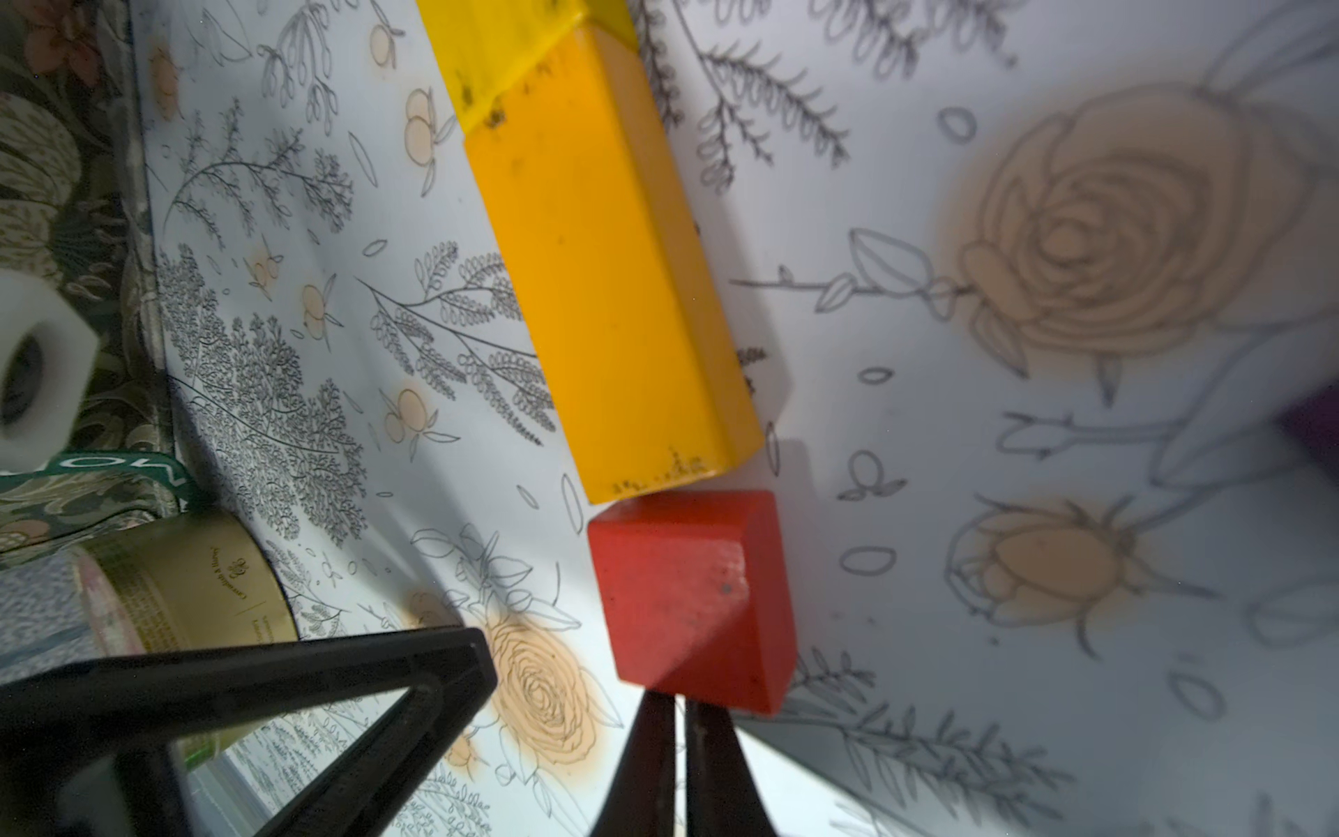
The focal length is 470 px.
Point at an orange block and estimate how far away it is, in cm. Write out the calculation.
Location: (608, 267)
Endpoints: (516, 294), (695, 233)
Size in pixels = sqrt((695 - 516)**2 + (294 - 233)**2) = 189 px
Physical size ~ 3.1 cm
Depth = focal length * physical size / size in pixels = 470 * 3.1 / 189 = 7.7 cm
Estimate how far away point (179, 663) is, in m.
0.089
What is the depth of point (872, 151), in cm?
6.4
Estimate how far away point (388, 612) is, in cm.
15.9
